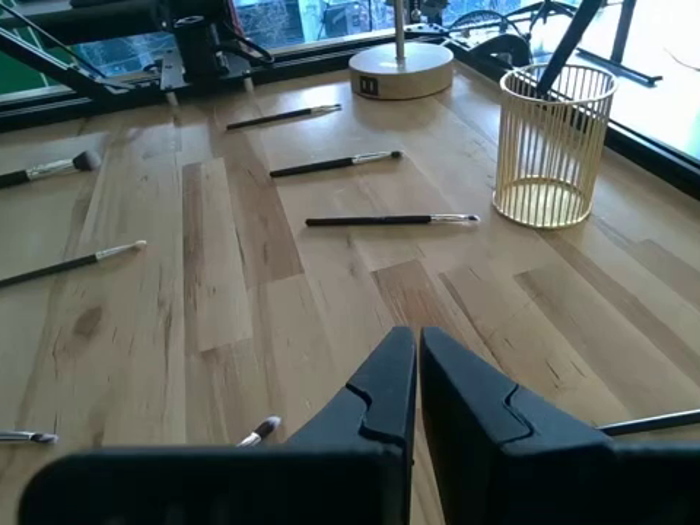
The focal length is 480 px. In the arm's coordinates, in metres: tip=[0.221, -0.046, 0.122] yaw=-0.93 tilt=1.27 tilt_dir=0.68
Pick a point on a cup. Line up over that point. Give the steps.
Cup: pixel (554, 145)
Where the gripper would land: below the image
Gap right in the image: about 0.110 m
Gap up in the image: about 0.247 m
Image right, in the arm's axes = (cos(yaw), sin(yaw)) = (cos(-0.93), sin(-0.93)) = (0.598, -0.802)
Image up, in the arm's axes = (-sin(yaw), cos(yaw)) = (0.802, 0.598)
Move = gap right * image right + gap up * image up = 0.110 * (0.598, -0.802) + 0.247 * (0.802, 0.598) = (0.264, 0.059) m
New position = tip + move = (0.221, -0.046) + (0.264, 0.059) = (0.485, 0.013) m
Length of the move = sqrt(0.264^2 + 0.059^2) = 0.271 m
Lined up before the move (within 0.02 m)? 0.271 >= 0.02, so no
